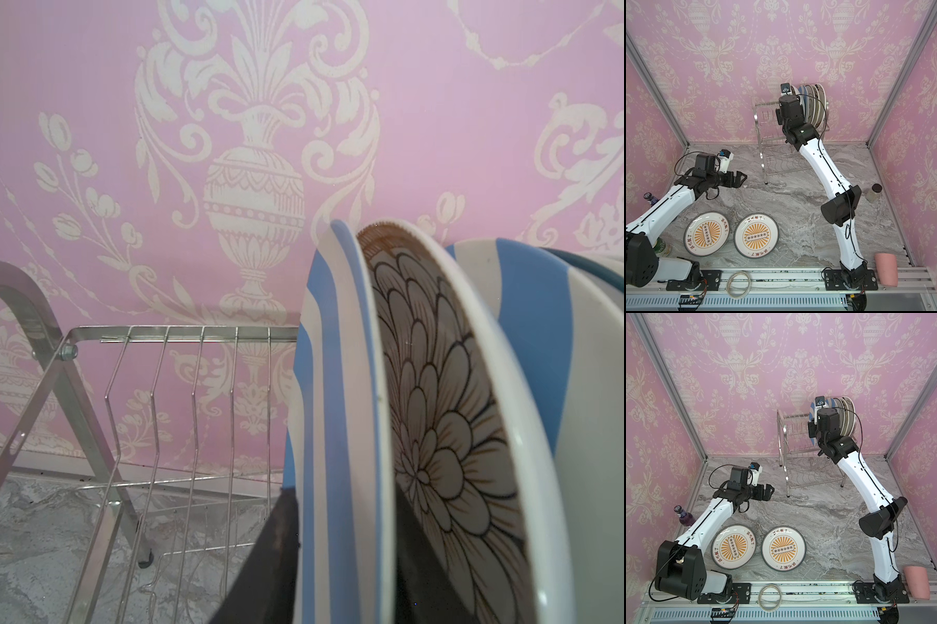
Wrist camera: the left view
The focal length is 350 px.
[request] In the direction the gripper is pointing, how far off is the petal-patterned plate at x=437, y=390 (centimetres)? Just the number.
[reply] 3.5
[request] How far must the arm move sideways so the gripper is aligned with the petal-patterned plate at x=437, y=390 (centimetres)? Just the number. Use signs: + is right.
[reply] 3.6
